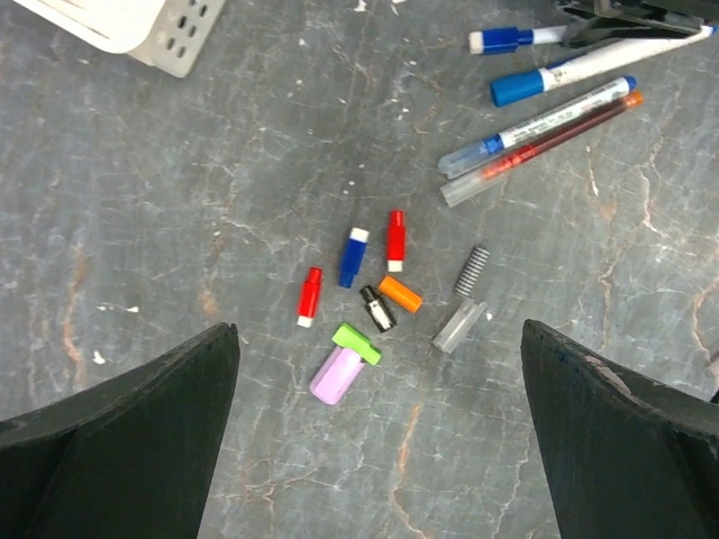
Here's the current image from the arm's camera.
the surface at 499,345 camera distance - 0.334 metres.
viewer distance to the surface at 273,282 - 0.348 metres.
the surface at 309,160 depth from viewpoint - 0.337 metres.
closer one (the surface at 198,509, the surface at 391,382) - The surface at 198,509.
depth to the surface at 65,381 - 0.374 metres.
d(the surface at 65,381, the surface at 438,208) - 0.306 metres.
